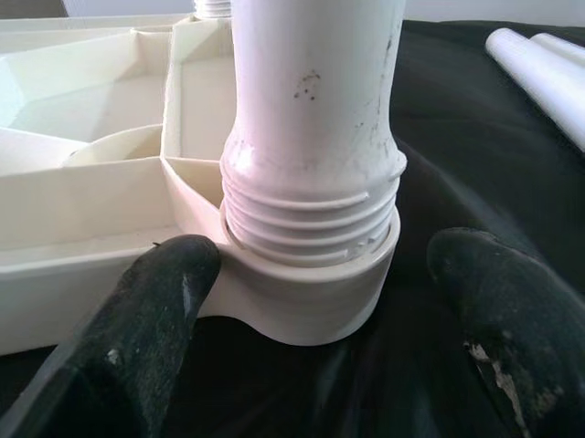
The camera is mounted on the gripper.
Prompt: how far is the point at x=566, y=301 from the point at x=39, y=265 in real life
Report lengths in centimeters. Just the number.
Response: 11.0

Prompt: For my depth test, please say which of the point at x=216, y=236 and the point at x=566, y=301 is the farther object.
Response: point at x=216, y=236

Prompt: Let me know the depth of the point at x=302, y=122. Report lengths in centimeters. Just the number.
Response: 6.8

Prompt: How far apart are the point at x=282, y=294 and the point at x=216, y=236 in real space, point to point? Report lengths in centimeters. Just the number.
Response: 2.5

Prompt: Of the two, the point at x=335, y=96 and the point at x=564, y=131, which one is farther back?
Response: point at x=564, y=131

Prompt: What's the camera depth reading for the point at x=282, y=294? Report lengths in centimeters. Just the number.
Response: 9.0

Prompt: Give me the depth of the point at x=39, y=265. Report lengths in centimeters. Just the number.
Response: 8.8

